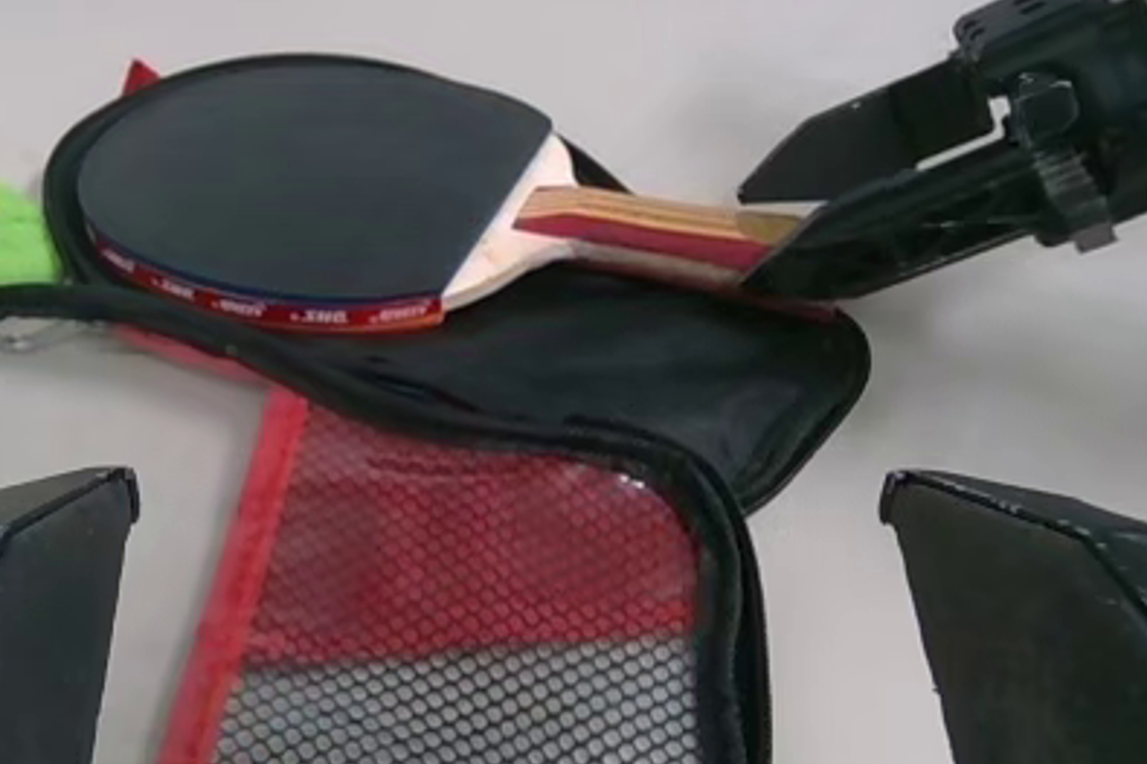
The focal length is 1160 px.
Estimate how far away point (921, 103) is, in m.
0.32
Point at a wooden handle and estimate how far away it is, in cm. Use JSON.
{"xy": [567, 213], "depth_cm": 34.0}
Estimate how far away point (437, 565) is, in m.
0.26
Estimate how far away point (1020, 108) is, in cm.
26.3
